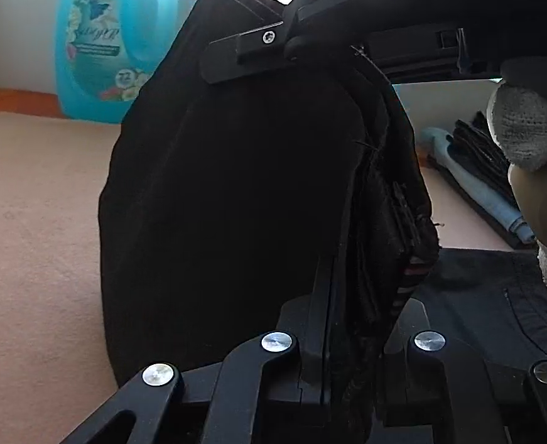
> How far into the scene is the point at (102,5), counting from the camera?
36.7 centimeters
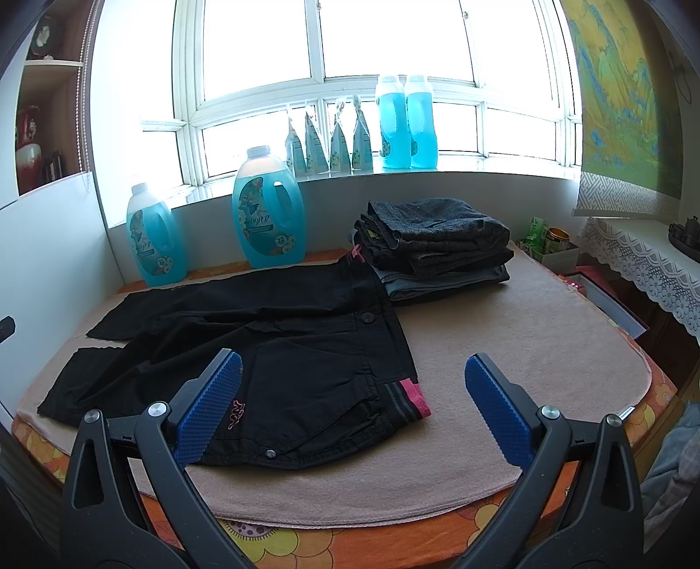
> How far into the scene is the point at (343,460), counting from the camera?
19.6 centimeters
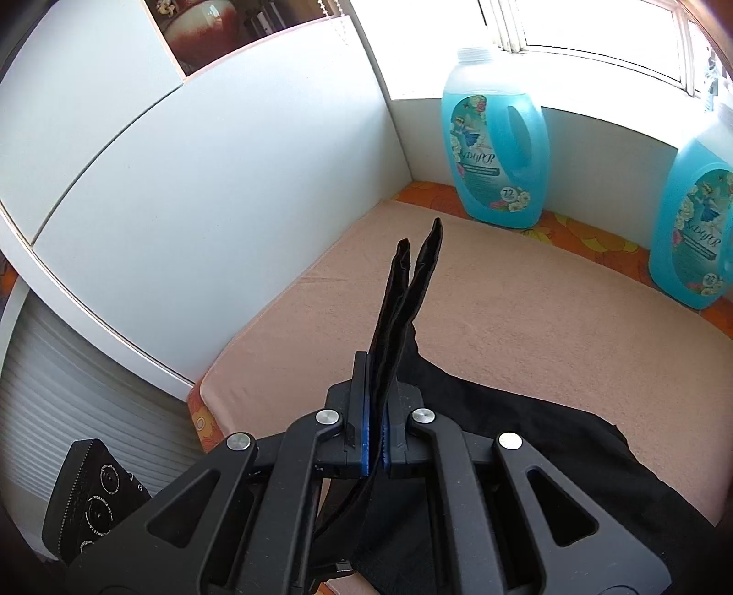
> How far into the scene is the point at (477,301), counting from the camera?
33.5 centimeters
